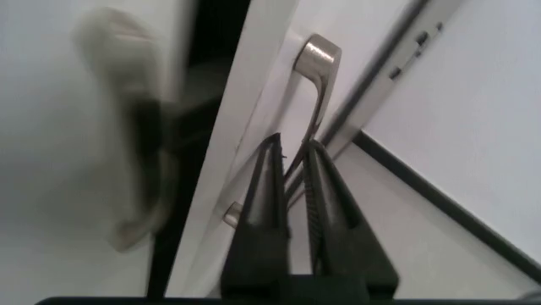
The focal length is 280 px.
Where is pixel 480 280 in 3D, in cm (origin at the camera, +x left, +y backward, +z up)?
(-76.7, -98.7, -44.3)

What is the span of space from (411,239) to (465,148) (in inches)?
15.64

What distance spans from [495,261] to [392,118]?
2.184 feet

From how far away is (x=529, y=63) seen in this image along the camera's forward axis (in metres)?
0.829

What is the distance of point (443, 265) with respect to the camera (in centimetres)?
101.3

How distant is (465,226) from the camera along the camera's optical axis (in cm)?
108.1

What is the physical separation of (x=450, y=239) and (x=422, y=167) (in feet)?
0.985

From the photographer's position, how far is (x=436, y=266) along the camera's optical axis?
1.009 m

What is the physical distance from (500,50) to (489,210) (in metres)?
0.592

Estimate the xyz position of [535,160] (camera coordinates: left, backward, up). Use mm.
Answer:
(-840, -858, -11)

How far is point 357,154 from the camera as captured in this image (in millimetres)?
1258

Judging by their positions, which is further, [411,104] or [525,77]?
[411,104]

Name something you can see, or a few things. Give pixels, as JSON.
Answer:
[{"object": "upright handle", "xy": [321, 59]}]

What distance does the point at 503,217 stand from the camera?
1.032m

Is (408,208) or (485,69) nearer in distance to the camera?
(485,69)

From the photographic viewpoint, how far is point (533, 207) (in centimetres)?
94.6

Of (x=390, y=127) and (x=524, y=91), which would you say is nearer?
(x=524, y=91)

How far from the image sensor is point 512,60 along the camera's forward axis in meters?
0.843
